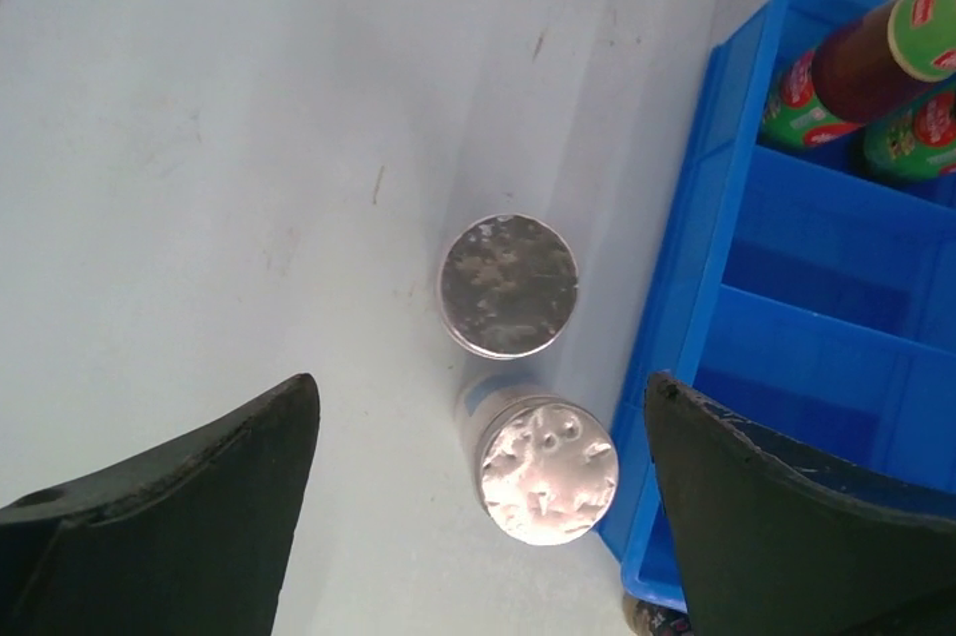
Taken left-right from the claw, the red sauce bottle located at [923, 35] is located 19.1 centimetres to the right.
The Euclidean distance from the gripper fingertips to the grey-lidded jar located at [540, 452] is 8.6 centimetres.
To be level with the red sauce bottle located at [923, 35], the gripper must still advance 16.9 centimetres.
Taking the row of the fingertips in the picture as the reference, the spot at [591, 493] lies below it.
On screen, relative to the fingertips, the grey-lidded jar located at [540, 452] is lower.
